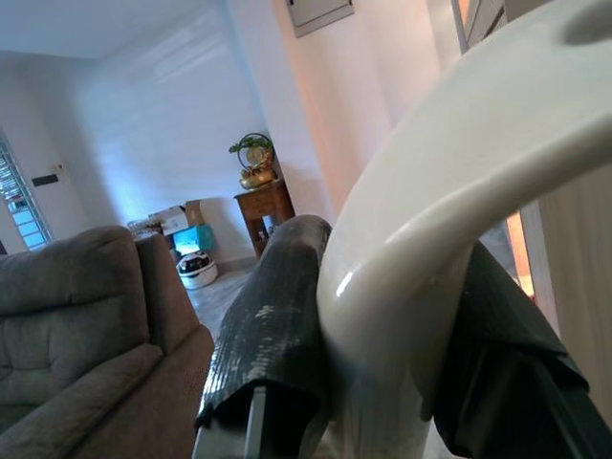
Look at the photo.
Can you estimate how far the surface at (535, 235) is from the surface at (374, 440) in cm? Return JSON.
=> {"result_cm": 102}
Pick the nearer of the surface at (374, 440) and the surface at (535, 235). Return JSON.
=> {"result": "surface at (374, 440)"}
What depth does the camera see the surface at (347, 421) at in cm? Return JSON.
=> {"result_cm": 7}
